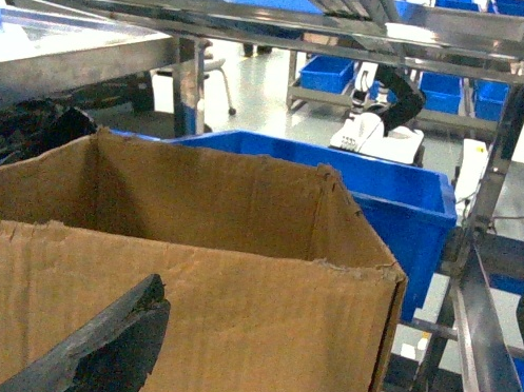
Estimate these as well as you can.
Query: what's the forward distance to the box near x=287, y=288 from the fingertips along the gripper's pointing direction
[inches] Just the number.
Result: 4.6
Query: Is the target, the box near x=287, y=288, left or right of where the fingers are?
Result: left
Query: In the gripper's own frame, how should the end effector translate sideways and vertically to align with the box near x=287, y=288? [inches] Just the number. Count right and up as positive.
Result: -0.8, -4.2
